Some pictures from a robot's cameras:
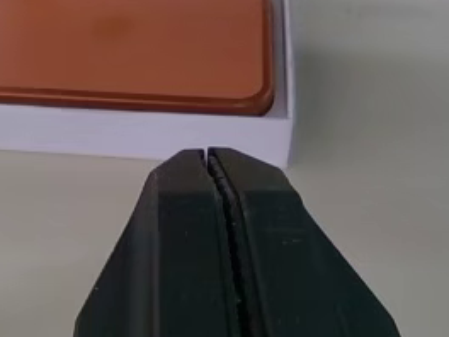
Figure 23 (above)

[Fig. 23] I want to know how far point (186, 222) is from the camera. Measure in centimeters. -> 7.4 cm
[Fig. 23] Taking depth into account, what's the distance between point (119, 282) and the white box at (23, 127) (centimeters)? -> 15.7 cm
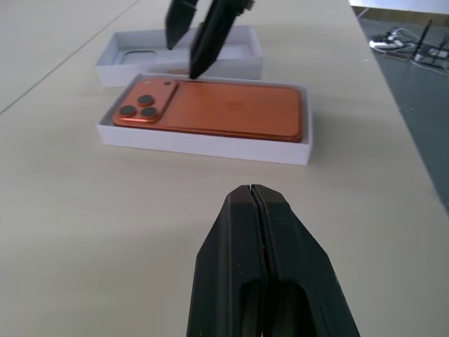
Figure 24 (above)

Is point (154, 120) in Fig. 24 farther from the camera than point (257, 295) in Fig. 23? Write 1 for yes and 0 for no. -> 1
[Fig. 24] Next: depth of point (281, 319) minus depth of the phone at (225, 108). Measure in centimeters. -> -17.5 cm
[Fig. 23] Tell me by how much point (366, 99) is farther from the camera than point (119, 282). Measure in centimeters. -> 17.5 cm
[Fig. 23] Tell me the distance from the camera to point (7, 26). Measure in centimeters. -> 23.1 cm
